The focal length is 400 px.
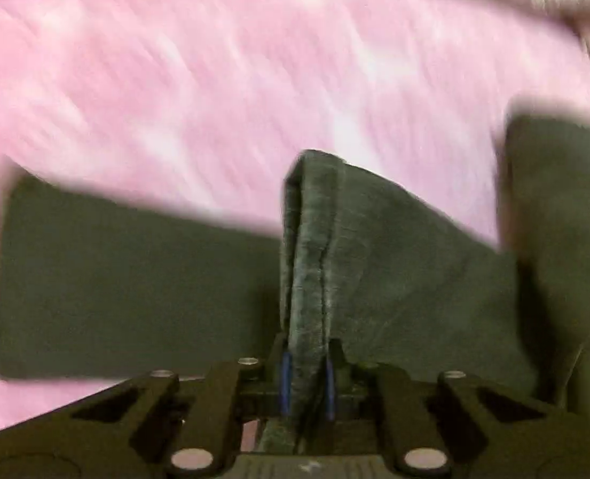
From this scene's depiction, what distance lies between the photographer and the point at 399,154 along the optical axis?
0.27 metres

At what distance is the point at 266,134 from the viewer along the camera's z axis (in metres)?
0.25

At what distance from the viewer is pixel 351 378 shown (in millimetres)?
100

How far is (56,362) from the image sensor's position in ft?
0.58

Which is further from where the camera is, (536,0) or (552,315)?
(536,0)

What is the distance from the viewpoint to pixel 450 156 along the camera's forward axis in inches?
11.26

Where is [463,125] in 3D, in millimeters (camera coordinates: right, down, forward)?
(141, -98, 303)

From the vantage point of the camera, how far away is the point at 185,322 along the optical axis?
20.0cm

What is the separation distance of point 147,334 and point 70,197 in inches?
3.67

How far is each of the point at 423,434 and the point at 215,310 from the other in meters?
0.16

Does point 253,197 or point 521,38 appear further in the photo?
point 521,38

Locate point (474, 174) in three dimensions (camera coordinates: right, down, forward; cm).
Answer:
(14.1, -5.3, 28.7)

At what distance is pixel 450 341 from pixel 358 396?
0.16m

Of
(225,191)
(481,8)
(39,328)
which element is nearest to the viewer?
(39,328)

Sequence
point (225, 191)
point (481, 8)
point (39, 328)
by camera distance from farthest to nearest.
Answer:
1. point (481, 8)
2. point (225, 191)
3. point (39, 328)

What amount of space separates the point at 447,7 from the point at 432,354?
375 millimetres

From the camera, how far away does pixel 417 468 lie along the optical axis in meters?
0.05

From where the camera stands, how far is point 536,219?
0.24 m

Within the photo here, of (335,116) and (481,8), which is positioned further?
(481,8)

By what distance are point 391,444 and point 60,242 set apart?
0.673 feet

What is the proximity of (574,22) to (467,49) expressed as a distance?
39.5 cm

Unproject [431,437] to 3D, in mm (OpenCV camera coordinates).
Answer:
(24, 35, 61)

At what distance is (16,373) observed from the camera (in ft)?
0.55
